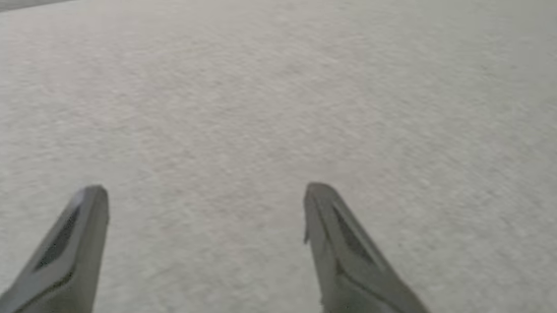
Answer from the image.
Say whether pixel <439, 45> is located less than 0.2 m from the camera that shot this.
Options: No | Yes
No
Say whether pixel <475, 203> is located less than 0.3 m from the camera that shot this.
Options: Yes | No
Yes
Say whether pixel <521, 240> is located less than 0.074 m from the camera that shot this.
Options: Yes | No
No
Say whether pixel <403, 103> is located less than 0.35 m from the camera that shot this.
Options: No | Yes
Yes
Say whether pixel <488, 311> is located less than 0.21 m from the camera that shot this.
Options: No | Yes
Yes
Say whether pixel <313, 26> is located less than 0.1 m from the camera that shot this.
Options: No | Yes
No
Depth estimate for pixel <12, 60>, please.
Options: 0.319 m | 0.143 m | 0.096 m | 0.214 m
0.214 m
